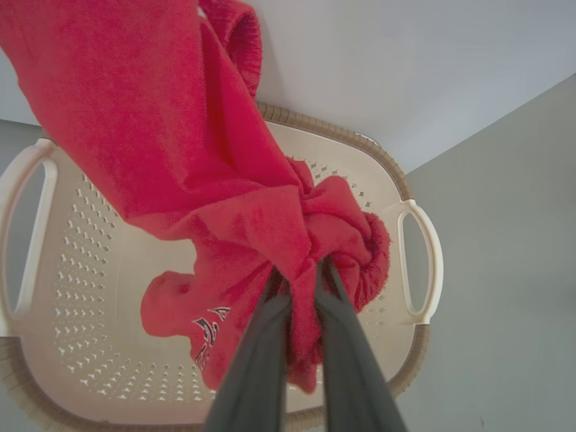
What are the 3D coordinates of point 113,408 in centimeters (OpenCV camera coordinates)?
(-11.5, 12.6, 18.5)

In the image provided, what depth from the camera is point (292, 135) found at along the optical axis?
0.28m

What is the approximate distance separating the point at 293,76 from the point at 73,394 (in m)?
0.28

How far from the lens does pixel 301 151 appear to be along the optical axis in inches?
11.45

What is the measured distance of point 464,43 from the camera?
0.640ft

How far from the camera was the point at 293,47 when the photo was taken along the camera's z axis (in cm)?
20.5

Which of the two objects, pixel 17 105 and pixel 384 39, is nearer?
pixel 384 39

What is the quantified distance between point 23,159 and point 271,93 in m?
0.19

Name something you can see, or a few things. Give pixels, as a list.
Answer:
- basket (21, 240)
- bunched red garment (231, 197)

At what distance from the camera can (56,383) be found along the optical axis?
18.9 cm

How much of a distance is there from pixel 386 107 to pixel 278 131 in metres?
0.10

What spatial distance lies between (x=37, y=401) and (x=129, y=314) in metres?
0.11

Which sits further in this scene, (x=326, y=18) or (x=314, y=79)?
(x=314, y=79)

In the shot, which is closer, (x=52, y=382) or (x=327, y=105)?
(x=52, y=382)

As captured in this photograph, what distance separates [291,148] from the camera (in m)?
0.29

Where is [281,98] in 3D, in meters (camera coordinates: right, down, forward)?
(-0.005, -0.100, 0.254)

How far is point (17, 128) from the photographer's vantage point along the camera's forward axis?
0.30m

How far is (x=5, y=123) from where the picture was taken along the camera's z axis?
0.30 m
